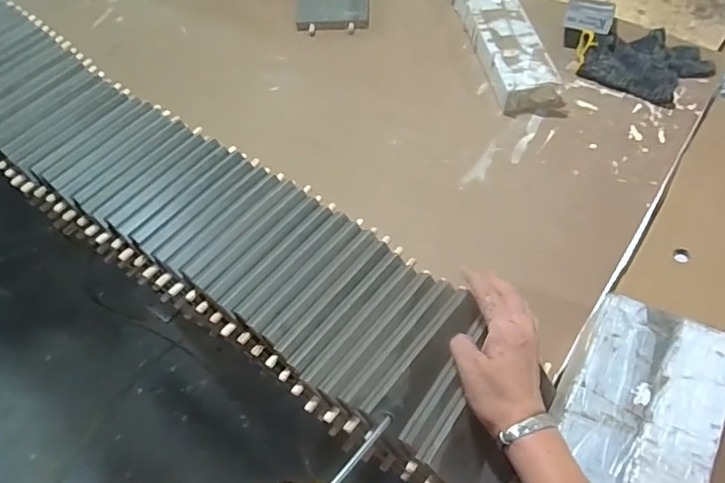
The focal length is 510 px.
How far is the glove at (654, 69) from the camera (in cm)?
74.9
